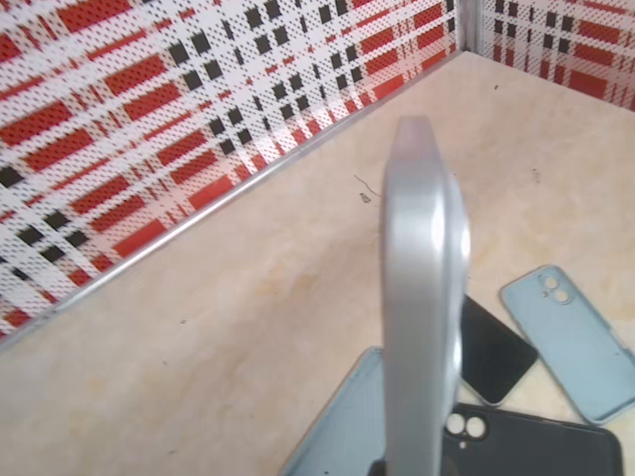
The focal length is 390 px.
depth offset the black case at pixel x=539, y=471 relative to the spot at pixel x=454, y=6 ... -45.0 cm
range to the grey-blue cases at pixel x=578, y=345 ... 32.2 cm
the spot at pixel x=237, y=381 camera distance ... 42.4 cm
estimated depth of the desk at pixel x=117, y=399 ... 45.8 cm
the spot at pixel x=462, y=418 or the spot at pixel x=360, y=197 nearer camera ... the spot at pixel x=462, y=418
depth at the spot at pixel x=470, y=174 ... 51.2 cm
